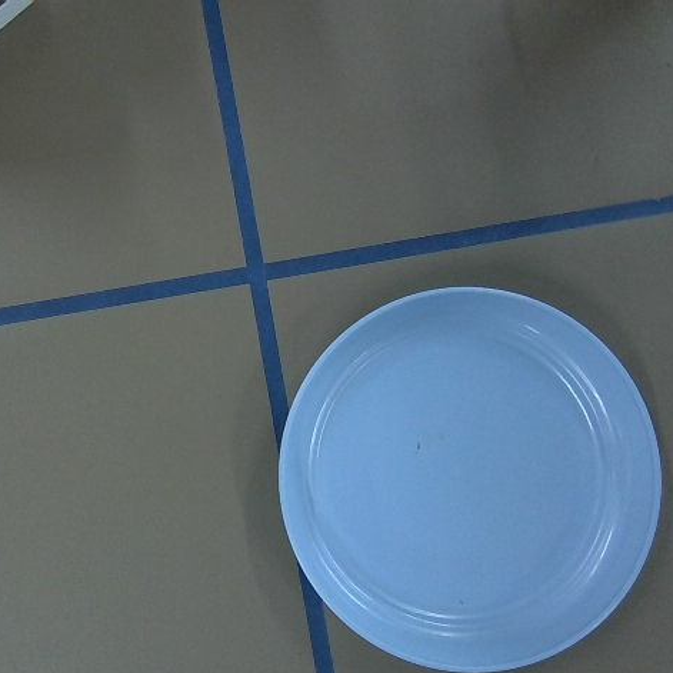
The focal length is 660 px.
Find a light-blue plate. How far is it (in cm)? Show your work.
Location: (470, 479)
Opposite edges: (279, 480), (662, 480)
Apparent size = 662 - 279 = 383 px
True size ≈ 21.2 cm
Depth = focal length · true size / apparent size = 660 · 21.2 / 383 = 36.5 cm
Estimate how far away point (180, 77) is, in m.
0.393
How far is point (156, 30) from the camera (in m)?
0.394
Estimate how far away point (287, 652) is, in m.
0.377
